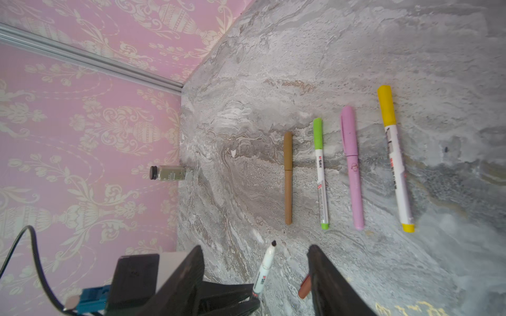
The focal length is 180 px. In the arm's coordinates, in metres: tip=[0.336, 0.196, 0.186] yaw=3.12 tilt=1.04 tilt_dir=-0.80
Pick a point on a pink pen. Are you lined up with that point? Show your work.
Pink pen: pixel (348, 131)
Spot straight below the gripper: (368, 219)
Error right in the picture ≈ -0.005 m
Error up in the picture ≈ 0.097 m
Picture right, in the arm's axes = (cos(yaw), sin(yaw)) = (cos(3.12), sin(3.12)) = (-1.000, 0.022)
Picture up, in the arm's axes = (-sin(yaw), cos(yaw)) = (-0.022, -1.000)
Move = error right × picture right + error up × picture up = -0.005 × (-1.000, 0.022) + 0.097 × (-0.022, -1.000) = (0.003, -0.097) m
Goal = tip + move = (0.336, 0.196) + (0.003, -0.097) = (0.339, 0.099) m
Distance to move = √(0.003² + (-0.097)²) = 0.097 m
Lined up (within 0.02 m)? 0.097 ≥ 0.02, so no
